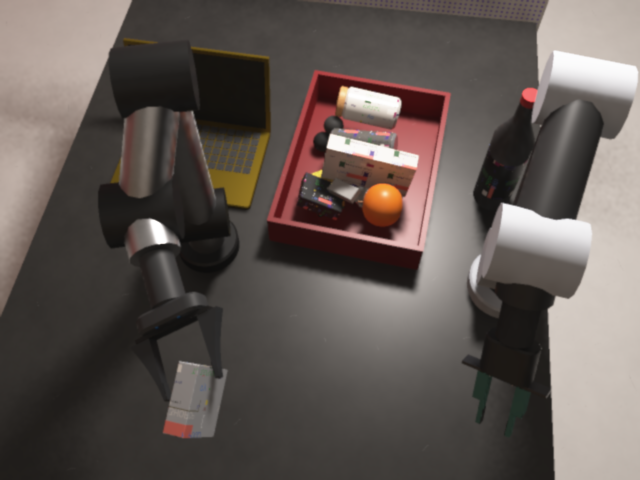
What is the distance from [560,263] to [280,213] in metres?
0.63

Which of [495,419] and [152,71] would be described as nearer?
[152,71]

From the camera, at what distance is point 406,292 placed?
124.8cm

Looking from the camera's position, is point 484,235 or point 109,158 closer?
point 484,235

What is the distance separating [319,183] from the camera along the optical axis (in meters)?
1.31

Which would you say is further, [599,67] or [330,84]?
[330,84]

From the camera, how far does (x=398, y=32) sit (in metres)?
1.60

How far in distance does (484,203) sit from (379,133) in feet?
0.85

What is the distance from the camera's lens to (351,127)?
1.45 m

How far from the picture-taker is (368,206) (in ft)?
4.02

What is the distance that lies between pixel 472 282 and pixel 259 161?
1.676 ft

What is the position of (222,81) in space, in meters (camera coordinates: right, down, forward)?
(-0.202, -0.328, 1.352)

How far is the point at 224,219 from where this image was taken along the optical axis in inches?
45.60

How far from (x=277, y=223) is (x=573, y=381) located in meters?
1.12

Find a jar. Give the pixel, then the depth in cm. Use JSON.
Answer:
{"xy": [368, 107], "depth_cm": 133.3}

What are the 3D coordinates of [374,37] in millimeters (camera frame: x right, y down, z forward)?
(133, -495, 1594)

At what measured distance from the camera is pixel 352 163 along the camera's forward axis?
1.26 metres

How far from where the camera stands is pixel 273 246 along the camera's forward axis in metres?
1.30
